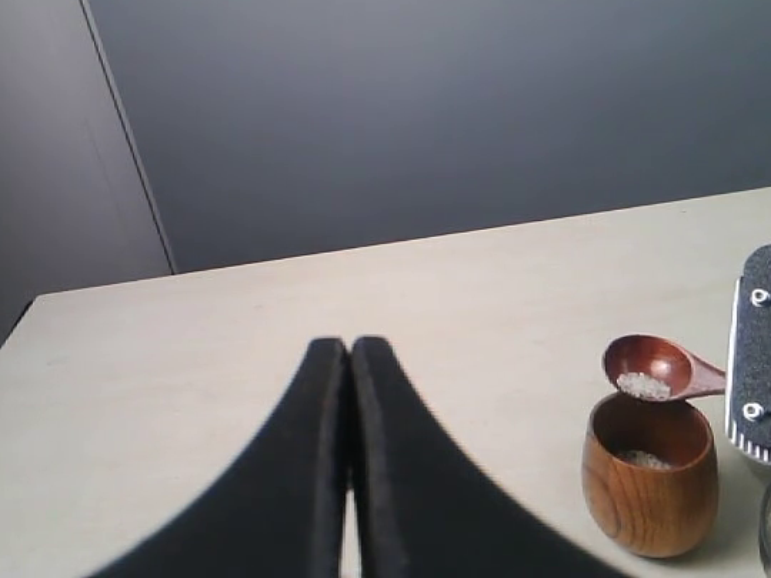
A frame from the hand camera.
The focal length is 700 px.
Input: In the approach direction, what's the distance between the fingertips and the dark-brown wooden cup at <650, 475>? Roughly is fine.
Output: 20 centimetres
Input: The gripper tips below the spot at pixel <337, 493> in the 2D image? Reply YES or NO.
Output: NO
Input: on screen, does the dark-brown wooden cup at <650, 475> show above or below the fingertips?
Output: below
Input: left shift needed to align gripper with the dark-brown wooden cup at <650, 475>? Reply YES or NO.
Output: NO
